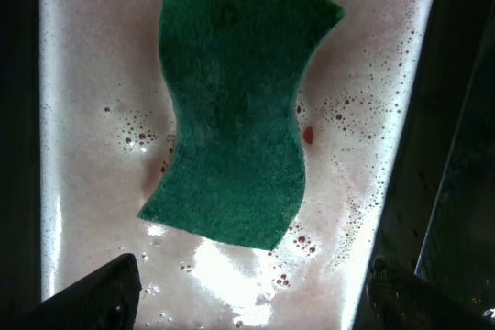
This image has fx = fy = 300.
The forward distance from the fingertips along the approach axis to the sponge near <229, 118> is 4.7 centimeters.
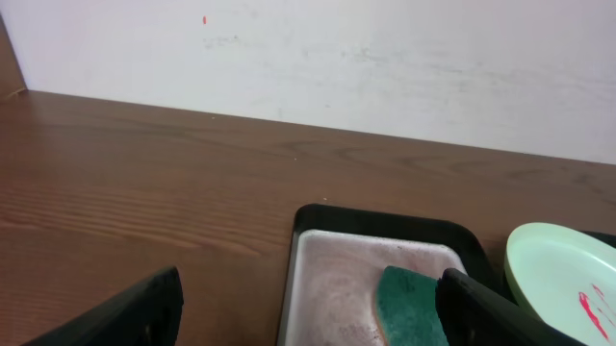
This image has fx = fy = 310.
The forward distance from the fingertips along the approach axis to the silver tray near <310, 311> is 10.8 centimeters.
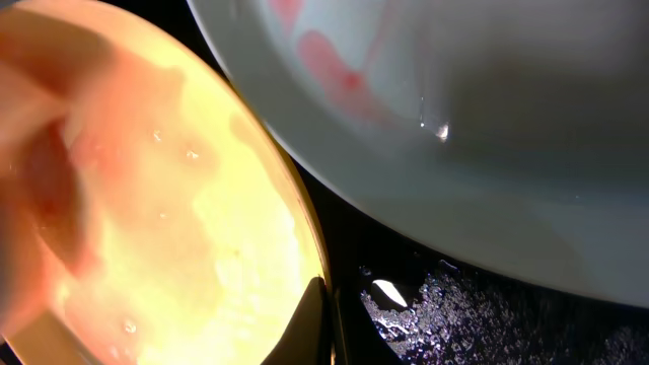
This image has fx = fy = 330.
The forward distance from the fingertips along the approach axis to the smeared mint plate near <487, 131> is 1.0 centimeters.
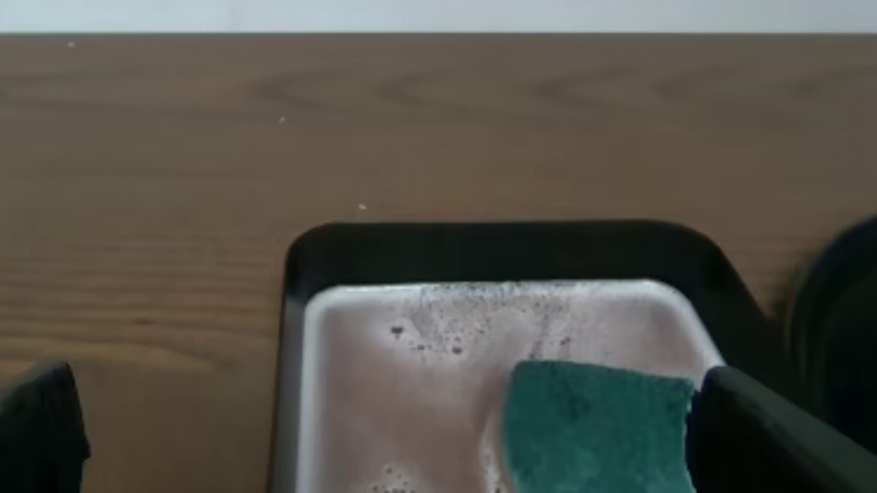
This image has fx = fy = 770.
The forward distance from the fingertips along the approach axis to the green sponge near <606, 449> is 10.6 centimeters.
